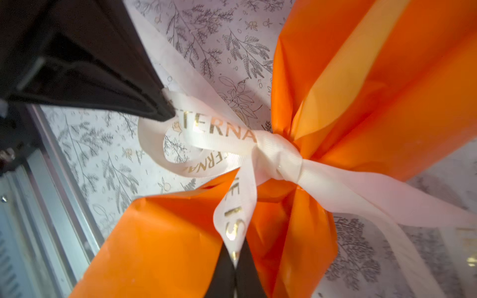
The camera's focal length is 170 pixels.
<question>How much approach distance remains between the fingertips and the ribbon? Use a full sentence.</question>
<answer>Counting only the direction the gripper points, the ribbon is ahead of the jaw tips by 2.1 cm.</answer>
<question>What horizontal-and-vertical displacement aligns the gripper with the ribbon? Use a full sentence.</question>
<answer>Along its own axes, the gripper should go toward the ribbon by 0.1 cm to the right and 4.6 cm up.</answer>
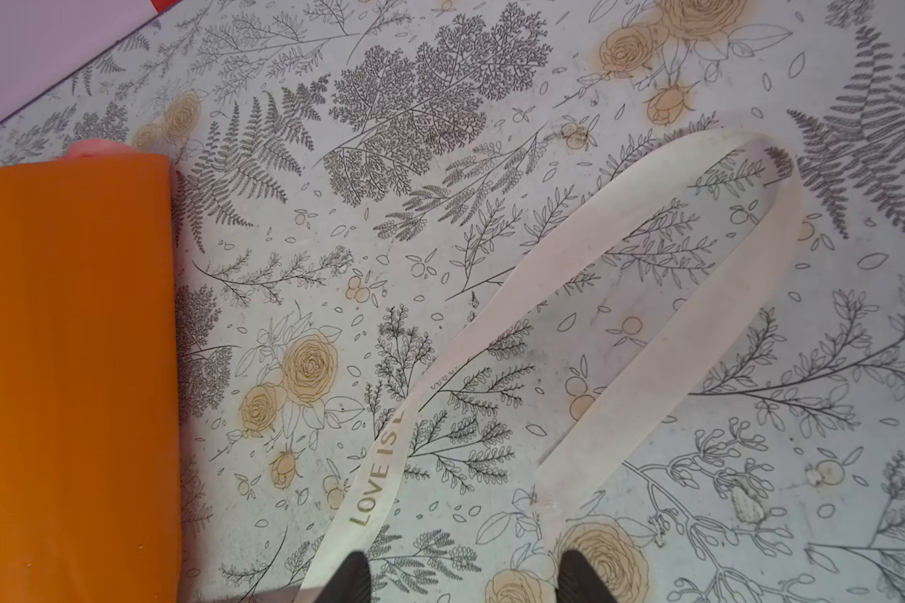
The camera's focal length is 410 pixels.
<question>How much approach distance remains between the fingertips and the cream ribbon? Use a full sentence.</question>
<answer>Counting only the direction the gripper points, the cream ribbon is ahead of the jaw tips by 9.6 cm.</answer>
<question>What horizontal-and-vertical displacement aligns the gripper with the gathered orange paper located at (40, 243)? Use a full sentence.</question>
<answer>Along its own axes, the gripper should go toward the gathered orange paper located at (40, 243) by 22.7 cm to the left and 3.2 cm up.</answer>
